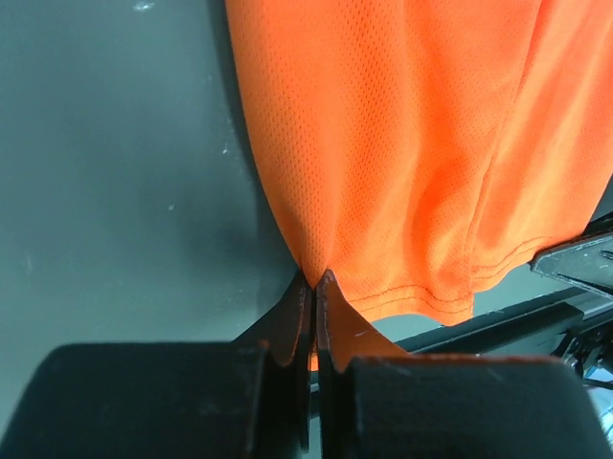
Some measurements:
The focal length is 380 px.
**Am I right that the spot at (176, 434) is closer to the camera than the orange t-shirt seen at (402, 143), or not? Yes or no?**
yes

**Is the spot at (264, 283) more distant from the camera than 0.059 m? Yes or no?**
yes

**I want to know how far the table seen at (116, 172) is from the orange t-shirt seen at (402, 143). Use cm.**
roughly 9.1 cm

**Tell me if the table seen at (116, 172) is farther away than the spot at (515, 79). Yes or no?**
no

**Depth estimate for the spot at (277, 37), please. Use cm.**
roughly 9.3 cm

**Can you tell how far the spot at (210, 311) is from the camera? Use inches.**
roughly 5.4 in

